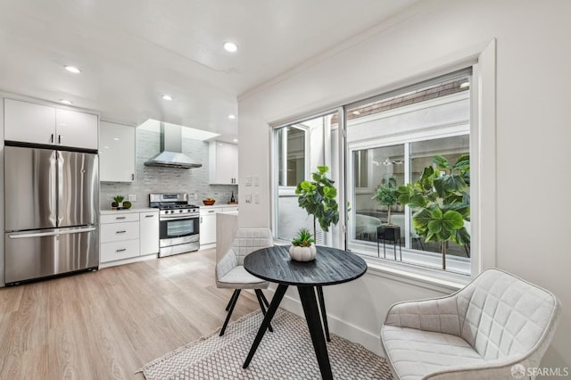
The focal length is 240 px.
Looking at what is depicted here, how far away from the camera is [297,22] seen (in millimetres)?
1760

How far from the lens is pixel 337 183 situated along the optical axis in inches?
86.2

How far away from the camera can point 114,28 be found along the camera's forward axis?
1.80 metres

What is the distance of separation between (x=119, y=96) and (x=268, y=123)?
2.06 metres

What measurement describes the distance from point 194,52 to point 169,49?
0.21 meters

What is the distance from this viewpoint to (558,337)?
1.17 m

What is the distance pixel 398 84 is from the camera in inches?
67.8

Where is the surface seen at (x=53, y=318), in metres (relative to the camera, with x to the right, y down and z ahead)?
(-2.22, 1.22, 2.27)

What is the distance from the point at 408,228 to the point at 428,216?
201mm

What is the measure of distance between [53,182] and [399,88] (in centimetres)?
432

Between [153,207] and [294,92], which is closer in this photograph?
[294,92]

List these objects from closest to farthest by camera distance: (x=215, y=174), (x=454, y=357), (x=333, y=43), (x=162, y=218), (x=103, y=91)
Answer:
(x=454, y=357) < (x=333, y=43) < (x=103, y=91) < (x=162, y=218) < (x=215, y=174)

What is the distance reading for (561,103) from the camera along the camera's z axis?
1.16 metres

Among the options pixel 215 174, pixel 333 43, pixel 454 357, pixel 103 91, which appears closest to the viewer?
pixel 454 357

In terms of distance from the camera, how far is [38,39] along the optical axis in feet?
6.34

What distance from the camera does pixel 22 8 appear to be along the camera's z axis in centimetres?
160

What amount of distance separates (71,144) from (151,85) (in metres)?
1.75

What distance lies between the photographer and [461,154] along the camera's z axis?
158 centimetres

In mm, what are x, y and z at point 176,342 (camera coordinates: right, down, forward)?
(-893, 1243, 1938)

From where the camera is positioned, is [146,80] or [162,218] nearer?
[146,80]

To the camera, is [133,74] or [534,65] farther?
[133,74]

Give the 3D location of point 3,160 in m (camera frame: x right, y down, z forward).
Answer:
(-3.52, -0.37, 2.96)

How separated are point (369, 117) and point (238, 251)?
1.78 metres
